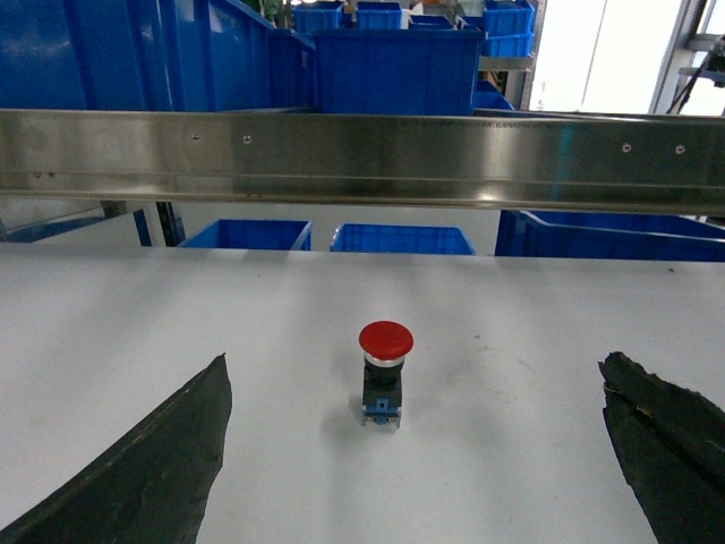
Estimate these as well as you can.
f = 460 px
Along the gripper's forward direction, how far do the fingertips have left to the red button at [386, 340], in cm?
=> Around 18.0 centimetres
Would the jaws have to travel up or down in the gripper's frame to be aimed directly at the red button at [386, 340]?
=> Down
